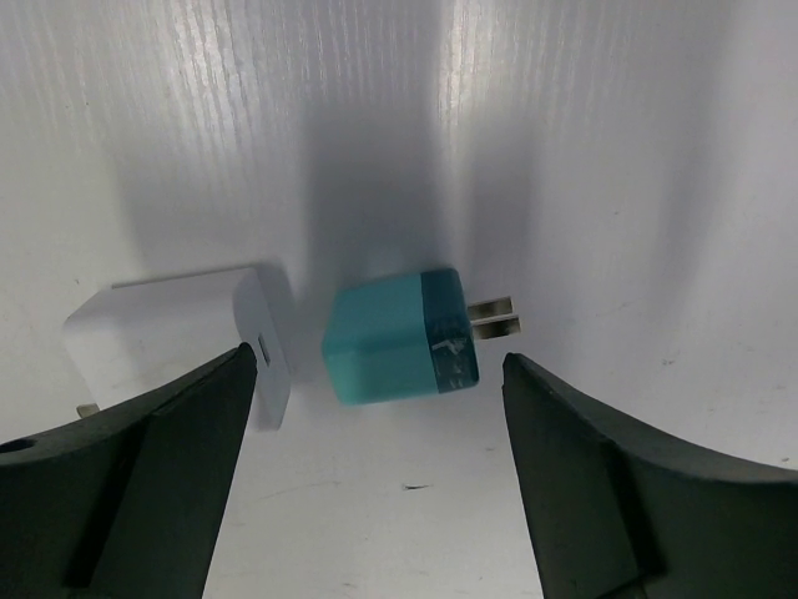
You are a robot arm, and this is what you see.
Suppose the plug gets towed away from the small white block at pixel column 175, row 343. Which side of the plug is at the back, right or left?
Answer: Left
Which side of the plug, right or left in the camera view, faces away from the small white block at pixel column 175, row 343?
Answer: Right
